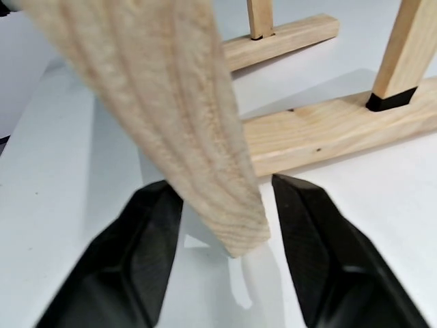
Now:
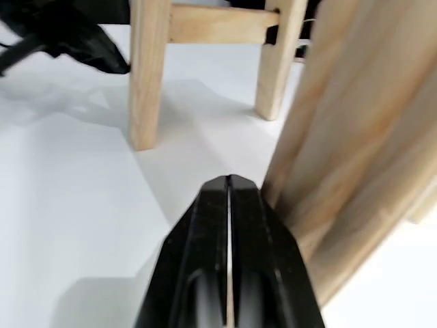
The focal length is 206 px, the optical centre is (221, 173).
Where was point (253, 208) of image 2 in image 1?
on the gripper
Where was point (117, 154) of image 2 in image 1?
[247, 74]
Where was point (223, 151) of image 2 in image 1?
[339, 56]
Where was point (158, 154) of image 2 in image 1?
[280, 69]
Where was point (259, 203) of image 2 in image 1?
on the gripper
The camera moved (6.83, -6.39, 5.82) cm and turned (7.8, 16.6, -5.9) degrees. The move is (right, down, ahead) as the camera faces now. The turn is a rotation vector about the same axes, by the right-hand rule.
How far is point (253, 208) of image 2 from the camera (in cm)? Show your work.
In image 1: it moves with the camera, so can't triangulate
Depth ≈ 6.7 cm
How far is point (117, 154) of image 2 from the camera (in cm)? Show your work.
In image 1: (247, 74)
Lens distortion: small
Corrected for the turn = (247, 74) rotated by (-7.8, -16.6, 5.9) degrees = (195, 107)
Parallax in x = 195 - 117 = 78 px
Pixels from centre = 195 - 221 = -26 px
Depth = (focal length * move right - pixels from centre * move ahead) / parallax = (206 * 6.83 - (-26) * 5.82) / 78 = (1406.98 - (-151.32)) / 78 = 1558.3 / 78 = 20.0 cm
